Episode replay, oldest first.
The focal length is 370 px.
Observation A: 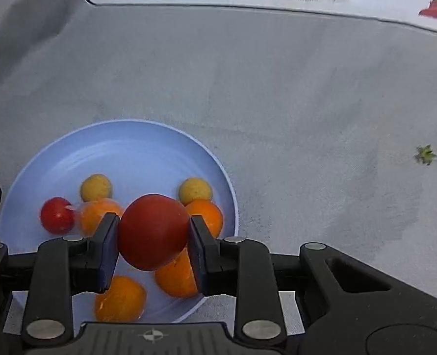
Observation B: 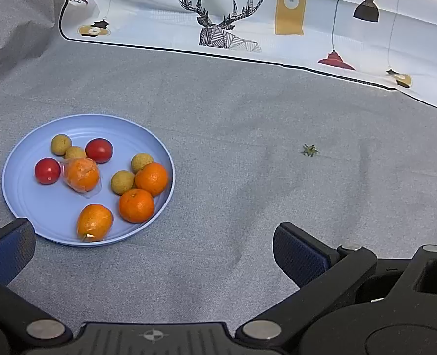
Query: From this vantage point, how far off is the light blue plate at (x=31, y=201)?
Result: Approximately 37.4 centimeters.
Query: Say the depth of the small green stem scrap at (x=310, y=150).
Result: Approximately 50.7 centimeters.
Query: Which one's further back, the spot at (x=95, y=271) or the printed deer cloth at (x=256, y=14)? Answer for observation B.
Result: The printed deer cloth at (x=256, y=14).
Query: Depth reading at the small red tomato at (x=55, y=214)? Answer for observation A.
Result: Approximately 27.8 centimeters.
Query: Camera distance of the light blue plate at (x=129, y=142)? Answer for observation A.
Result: Approximately 33.1 centimeters.
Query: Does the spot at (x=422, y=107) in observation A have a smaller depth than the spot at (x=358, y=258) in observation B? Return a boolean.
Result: False
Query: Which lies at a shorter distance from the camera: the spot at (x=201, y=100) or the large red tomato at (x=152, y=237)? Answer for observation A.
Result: The large red tomato at (x=152, y=237).
